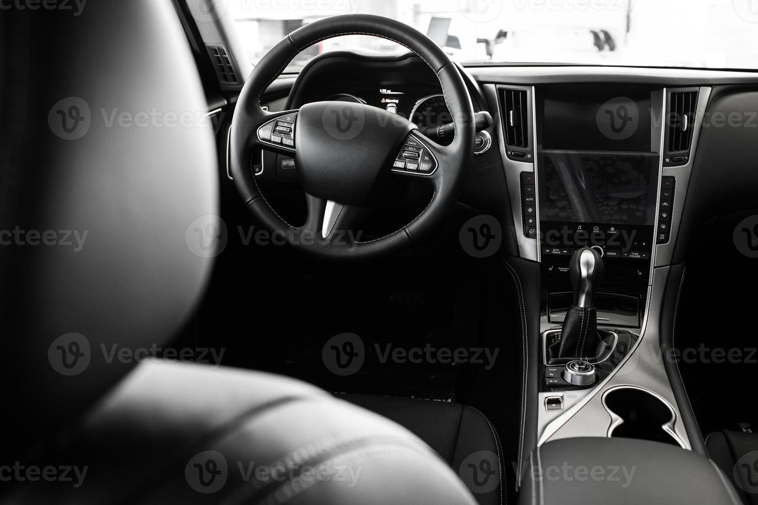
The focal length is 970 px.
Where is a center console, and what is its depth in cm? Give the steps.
Pixel: (597, 252)
Edge pixels: (597, 85), (600, 437)
Span in the image = sqrt((600 - 597)^2 + (437 - 85)^2) = 352 px
Actual span: about 59.3 cm
Distance from the camera = focal length * actual span / span in the image = 970 * 59.3 / 352 = 163.4 cm
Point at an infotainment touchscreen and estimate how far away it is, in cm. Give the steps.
Pixel: (597, 170)
Edge pixels: (591, 88), (609, 256)
Span in the image = sqrt((609 - 591)^2 + (256 - 88)^2) = 169 px
Actual span: about 28.7 cm
Distance from the camera = focal length * actual span / span in the image = 970 * 28.7 / 169 = 164.7 cm
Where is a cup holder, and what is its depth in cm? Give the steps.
Pixel: (640, 415)
Edge pixels: (603, 397), (686, 448)
Span in the image = sqrt((686 - 603)^2 + (448 - 397)^2) = 97 px
Actual span: about 14.4 cm
Distance from the camera = focal length * actual span / span in the image = 970 * 14.4 / 97 = 144.0 cm
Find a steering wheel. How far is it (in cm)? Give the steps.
Pixel: (349, 146)
Edge pixels: (229, 157), (472, 135)
Span in the image = sqrt((472 - 229)^2 + (157 - 135)^2) = 244 px
Actual span: about 35.0 cm
Distance from the camera = focal length * actual span / span in the image = 970 * 35.0 / 244 = 139.1 cm
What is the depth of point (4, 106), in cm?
76.4
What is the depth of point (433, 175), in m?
1.378
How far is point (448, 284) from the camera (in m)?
1.927
